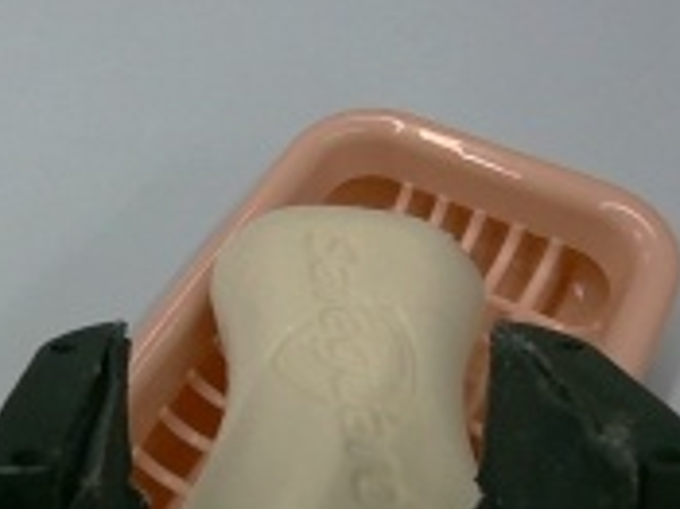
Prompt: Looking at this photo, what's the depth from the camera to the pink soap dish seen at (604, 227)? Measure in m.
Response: 0.181

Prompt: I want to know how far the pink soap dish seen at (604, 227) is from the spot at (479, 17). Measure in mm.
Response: 118

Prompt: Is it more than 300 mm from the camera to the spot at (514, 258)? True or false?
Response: False

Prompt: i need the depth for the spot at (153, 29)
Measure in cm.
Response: 27.9

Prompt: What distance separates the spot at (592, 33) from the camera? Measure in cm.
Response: 27.1

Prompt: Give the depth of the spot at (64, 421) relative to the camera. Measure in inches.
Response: 3.0

